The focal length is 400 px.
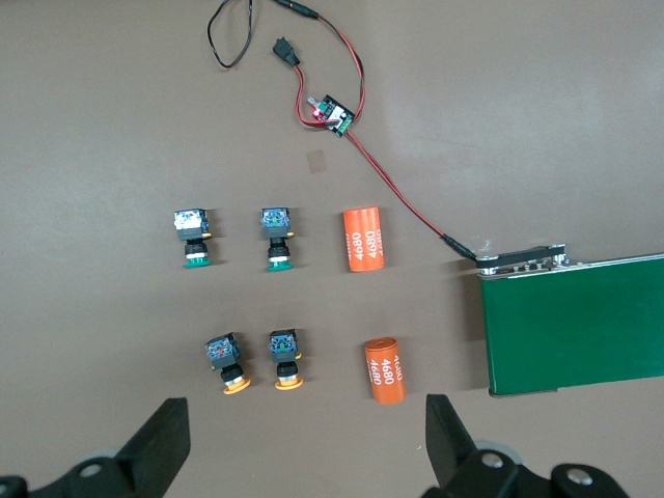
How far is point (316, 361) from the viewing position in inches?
22.83

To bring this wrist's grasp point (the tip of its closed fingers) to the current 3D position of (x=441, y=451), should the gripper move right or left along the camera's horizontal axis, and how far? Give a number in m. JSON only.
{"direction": "right", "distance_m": 0.044}

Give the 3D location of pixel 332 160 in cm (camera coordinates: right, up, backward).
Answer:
(-0.4, 12.7, -54.7)

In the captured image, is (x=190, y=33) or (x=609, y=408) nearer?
(x=190, y=33)

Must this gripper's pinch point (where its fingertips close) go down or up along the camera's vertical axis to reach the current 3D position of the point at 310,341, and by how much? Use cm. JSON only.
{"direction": "down", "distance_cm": 6.4}

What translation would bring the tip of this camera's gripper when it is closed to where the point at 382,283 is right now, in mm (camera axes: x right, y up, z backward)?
(76, 20, -401)

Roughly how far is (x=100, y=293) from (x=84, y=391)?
0.153m

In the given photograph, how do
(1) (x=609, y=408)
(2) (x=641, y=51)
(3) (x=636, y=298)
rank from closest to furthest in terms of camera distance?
(3) (x=636, y=298)
(2) (x=641, y=51)
(1) (x=609, y=408)

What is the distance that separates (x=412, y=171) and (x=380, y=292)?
0.172 metres

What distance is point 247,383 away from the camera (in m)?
0.566

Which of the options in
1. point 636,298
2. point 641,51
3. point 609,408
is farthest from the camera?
point 609,408

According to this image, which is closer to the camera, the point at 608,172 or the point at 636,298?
the point at 636,298

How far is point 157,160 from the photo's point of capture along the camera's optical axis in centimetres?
55.3

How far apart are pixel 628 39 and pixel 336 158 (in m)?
0.407

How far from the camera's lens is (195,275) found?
22.47 inches

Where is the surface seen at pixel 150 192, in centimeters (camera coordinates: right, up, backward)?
(-25.7, 8.5, -55.8)

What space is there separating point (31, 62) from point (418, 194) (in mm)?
555

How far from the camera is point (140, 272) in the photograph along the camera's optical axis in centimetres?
57.1

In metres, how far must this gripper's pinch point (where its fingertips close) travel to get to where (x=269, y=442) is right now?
0.490

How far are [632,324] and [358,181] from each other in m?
0.385

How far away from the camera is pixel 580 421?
576 mm

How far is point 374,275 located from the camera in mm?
564

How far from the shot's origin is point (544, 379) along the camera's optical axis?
0.498 m

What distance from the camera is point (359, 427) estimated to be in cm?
58.8

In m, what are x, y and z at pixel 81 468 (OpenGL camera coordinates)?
(-0.067, -0.056, -0.105)

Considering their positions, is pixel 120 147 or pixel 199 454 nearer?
pixel 120 147

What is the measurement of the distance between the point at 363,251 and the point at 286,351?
0.569 ft
